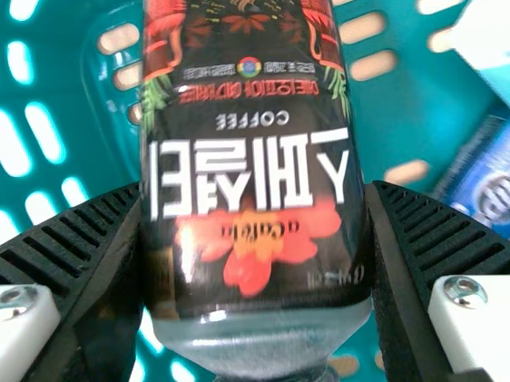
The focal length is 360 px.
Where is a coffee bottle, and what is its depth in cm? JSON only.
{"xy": [247, 137], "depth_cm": 8.7}
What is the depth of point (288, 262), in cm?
8.5
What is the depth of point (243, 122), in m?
0.088
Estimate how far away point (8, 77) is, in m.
0.135
